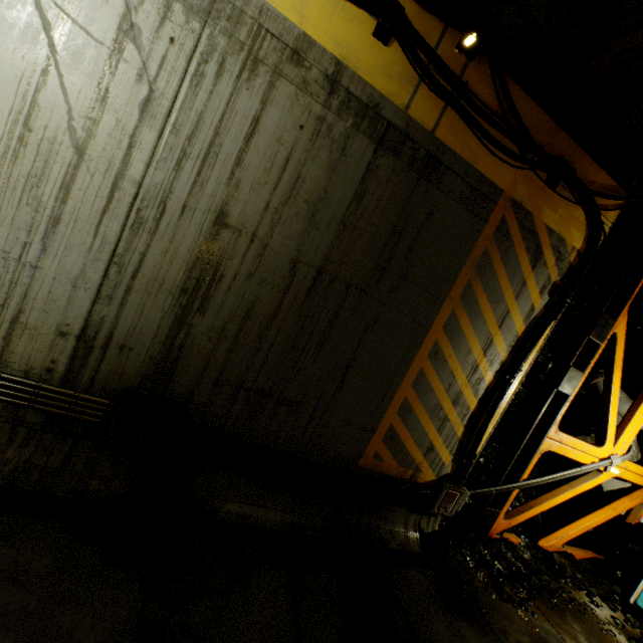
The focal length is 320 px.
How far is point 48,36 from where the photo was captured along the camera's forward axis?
2752 mm

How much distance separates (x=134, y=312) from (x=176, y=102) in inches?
84.6

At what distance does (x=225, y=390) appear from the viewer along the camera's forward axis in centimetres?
399

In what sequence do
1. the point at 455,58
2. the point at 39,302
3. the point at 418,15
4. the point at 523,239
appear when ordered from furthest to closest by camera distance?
1. the point at 523,239
2. the point at 455,58
3. the point at 418,15
4. the point at 39,302

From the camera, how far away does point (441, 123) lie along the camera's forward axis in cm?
389

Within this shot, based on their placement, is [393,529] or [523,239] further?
[393,529]

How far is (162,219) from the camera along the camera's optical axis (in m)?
3.33

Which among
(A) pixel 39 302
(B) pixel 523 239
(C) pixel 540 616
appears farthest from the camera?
(C) pixel 540 616

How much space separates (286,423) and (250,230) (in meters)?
2.53

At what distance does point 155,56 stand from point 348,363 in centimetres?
383

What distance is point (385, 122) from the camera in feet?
12.1

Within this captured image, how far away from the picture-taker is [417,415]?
4.94m

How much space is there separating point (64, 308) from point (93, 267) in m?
0.52

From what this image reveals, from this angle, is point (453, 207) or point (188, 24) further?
point (453, 207)

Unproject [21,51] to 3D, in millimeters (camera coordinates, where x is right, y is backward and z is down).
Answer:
(-2545, -2729, -2289)

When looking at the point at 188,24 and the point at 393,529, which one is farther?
the point at 393,529

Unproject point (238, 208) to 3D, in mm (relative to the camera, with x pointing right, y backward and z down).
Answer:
(-904, -3506, -1233)

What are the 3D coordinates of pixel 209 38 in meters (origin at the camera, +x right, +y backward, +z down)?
(-1.07, -3.06, -2.69)

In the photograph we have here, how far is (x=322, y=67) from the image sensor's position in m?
3.38

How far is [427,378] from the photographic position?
4.81 meters

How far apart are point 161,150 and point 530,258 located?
5023mm

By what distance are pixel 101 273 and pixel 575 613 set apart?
8919 millimetres

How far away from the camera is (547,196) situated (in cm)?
458
